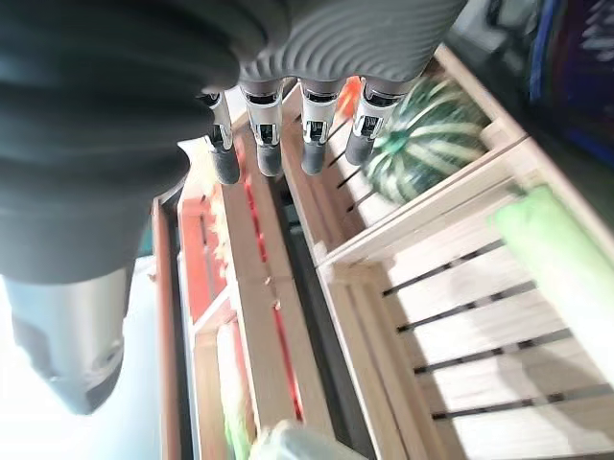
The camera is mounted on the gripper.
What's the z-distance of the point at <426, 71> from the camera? 21.9 inches.
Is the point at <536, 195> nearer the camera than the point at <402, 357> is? Yes.
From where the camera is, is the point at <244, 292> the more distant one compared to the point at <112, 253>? Yes.
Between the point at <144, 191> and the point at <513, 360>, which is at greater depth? The point at <513, 360>.
